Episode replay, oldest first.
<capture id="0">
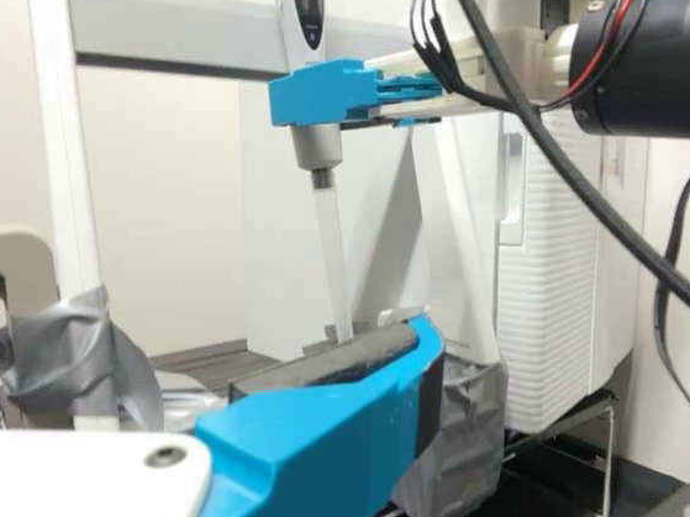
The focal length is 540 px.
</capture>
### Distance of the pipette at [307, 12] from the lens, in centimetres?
36.9 cm

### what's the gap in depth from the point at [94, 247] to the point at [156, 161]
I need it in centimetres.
62.1 cm

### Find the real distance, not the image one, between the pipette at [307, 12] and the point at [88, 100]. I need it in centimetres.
61.8 cm

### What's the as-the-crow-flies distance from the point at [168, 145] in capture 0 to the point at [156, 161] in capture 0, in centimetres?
3.6 cm

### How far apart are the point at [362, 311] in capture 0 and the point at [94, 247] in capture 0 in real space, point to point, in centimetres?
30.8 cm

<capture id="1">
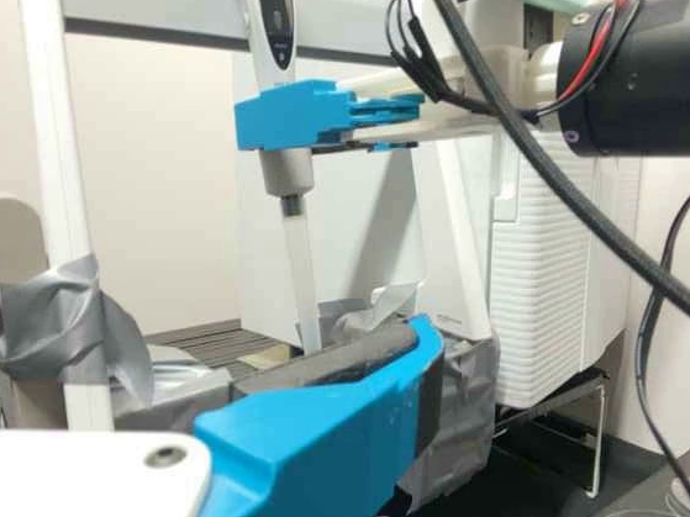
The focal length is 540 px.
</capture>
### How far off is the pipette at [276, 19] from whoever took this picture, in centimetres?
34.0 cm

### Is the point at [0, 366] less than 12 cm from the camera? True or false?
false

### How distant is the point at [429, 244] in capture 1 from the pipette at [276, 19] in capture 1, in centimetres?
20.5 cm

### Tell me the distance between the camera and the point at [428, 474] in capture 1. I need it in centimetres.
41.1 cm

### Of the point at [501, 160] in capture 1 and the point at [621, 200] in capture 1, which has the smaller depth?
the point at [501, 160] in capture 1

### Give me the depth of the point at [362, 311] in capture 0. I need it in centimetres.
55.6 cm

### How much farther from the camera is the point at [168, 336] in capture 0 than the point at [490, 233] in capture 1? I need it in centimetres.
49.4 cm

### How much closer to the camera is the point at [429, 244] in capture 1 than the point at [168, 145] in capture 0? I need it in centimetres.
48.3 cm

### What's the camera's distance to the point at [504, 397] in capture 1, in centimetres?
46.7 cm

